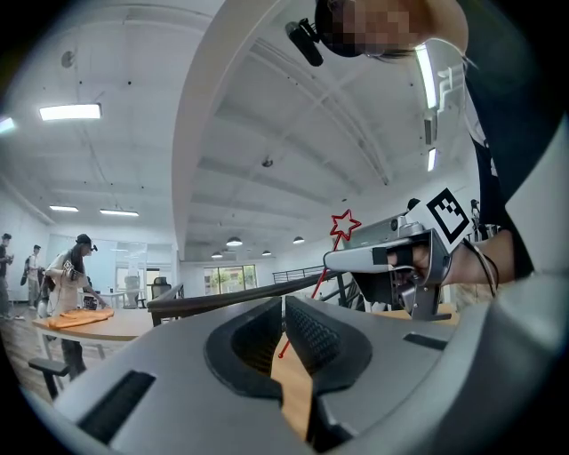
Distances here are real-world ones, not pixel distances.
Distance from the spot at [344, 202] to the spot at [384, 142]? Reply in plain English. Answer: Roughly 3.58 meters.
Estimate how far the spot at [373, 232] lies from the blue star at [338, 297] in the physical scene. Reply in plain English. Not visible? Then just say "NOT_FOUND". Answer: NOT_FOUND
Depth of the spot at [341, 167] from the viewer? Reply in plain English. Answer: I'd estimate 3.87 meters.
